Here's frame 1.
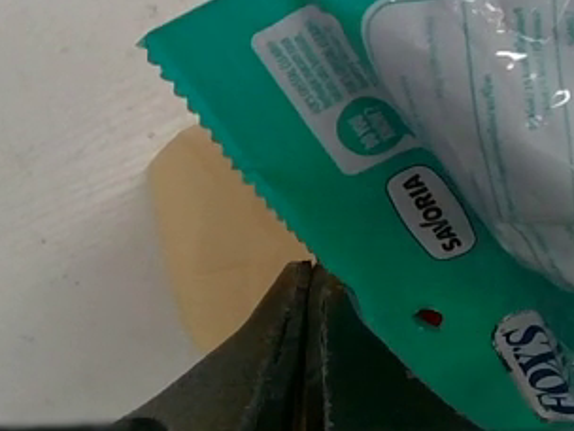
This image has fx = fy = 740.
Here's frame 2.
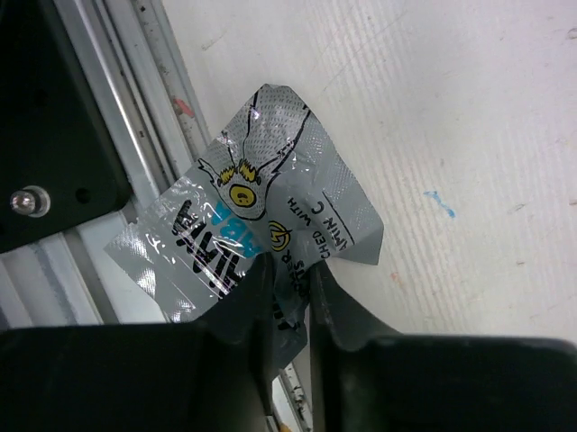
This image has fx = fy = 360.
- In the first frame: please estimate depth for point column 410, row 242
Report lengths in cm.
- 12.6 cm
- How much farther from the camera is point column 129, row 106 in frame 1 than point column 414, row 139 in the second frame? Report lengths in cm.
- 19.4 cm
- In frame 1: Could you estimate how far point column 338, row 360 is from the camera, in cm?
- 9.4 cm
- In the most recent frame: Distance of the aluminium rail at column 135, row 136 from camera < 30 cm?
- Yep
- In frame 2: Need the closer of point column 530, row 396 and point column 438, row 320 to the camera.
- Point column 530, row 396
